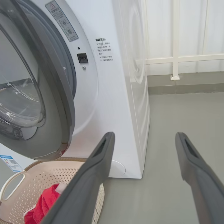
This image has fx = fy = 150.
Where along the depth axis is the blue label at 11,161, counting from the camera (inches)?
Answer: 28.4 inches
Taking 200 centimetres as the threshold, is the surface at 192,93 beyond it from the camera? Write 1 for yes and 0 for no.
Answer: 0
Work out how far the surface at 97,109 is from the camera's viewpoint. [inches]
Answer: 17.5 inches
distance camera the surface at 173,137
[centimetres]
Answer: 75.7 centimetres
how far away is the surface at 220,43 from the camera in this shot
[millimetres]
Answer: 1107 millimetres
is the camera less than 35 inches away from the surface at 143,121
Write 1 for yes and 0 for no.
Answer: 1
